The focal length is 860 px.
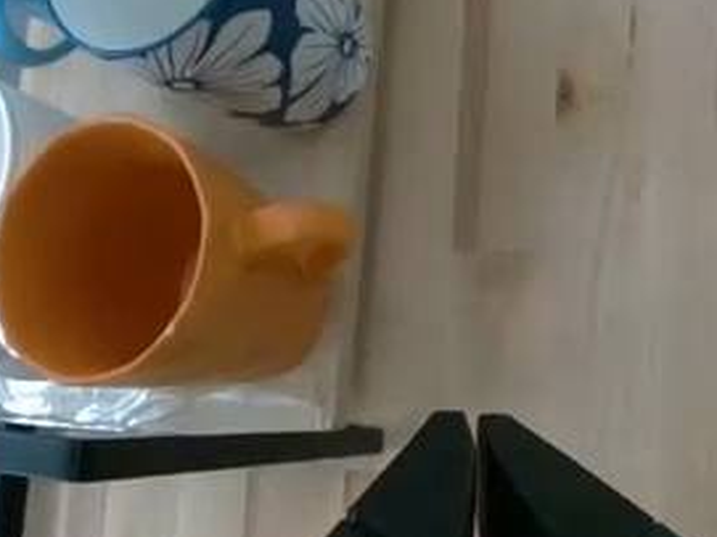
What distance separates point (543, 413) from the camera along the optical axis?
0.34 m

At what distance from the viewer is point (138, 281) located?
33.6 centimetres

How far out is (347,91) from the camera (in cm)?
35.1

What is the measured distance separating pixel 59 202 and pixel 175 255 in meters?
0.06

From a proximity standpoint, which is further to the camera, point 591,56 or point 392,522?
point 591,56

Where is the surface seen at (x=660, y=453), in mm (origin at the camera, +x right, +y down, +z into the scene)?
(116, 71, 321)

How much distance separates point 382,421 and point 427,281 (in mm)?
64

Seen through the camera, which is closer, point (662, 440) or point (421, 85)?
point (662, 440)

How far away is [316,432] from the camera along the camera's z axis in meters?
0.31

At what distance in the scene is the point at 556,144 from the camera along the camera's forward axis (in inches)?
14.23

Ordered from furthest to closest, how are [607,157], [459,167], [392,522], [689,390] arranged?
1. [459,167]
2. [607,157]
3. [689,390]
4. [392,522]

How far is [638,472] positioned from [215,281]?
0.587ft

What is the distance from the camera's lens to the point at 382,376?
0.38 metres

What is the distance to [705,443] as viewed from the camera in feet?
1.03

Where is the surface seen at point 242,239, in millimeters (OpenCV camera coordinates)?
(-36, -9, 268)

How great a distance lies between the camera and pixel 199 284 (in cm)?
25.5

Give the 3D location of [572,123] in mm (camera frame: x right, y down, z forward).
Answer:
(91, -61, 360)

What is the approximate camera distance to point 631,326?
33.4 centimetres

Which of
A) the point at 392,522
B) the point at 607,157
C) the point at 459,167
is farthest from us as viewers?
the point at 459,167

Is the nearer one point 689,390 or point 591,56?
point 689,390

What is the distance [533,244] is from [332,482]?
0.14 m

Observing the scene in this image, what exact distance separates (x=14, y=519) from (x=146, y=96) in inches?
9.03

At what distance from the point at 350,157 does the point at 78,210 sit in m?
0.11
